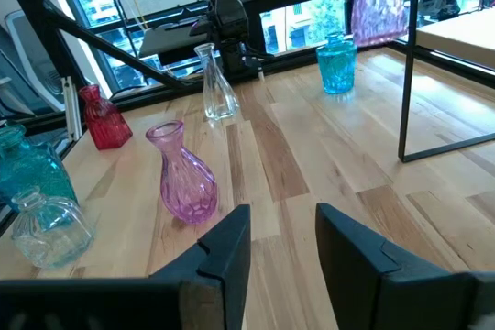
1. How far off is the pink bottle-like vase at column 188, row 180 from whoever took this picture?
305 millimetres
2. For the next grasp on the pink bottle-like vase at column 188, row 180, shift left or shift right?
Left
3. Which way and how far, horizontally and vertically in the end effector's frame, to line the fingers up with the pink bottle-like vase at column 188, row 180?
Left by 80 millimetres; down by 65 millimetres
